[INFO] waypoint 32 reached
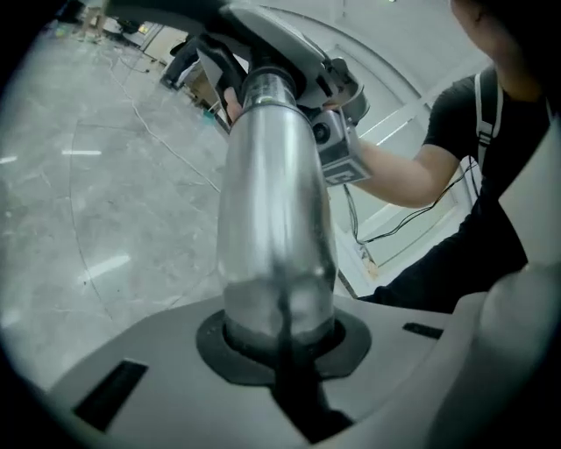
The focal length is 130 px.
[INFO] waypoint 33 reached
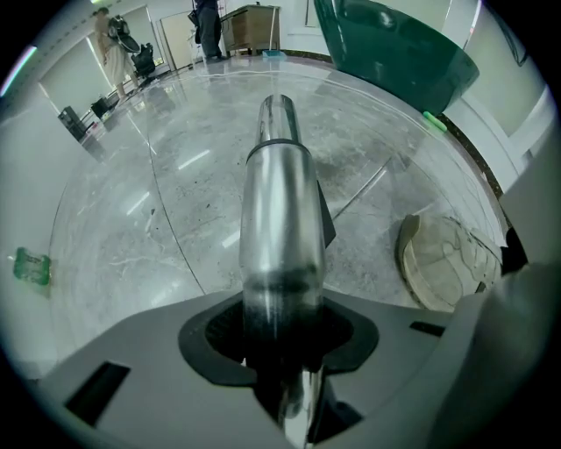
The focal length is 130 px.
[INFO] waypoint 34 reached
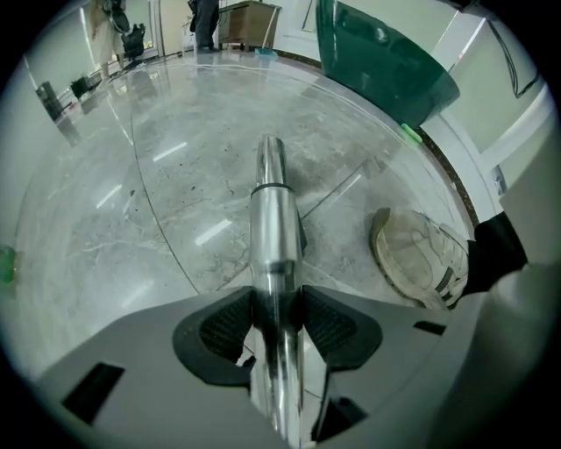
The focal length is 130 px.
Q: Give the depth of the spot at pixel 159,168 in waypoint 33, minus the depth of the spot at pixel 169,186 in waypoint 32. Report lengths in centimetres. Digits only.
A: -30.3
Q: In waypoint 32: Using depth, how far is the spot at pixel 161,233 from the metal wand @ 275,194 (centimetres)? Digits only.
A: 47.6
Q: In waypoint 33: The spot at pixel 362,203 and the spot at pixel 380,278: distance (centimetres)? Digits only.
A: 9.0
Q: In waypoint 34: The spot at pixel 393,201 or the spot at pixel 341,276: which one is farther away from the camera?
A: spot at pixel 393,201
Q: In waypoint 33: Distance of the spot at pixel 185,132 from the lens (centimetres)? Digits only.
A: 20.6
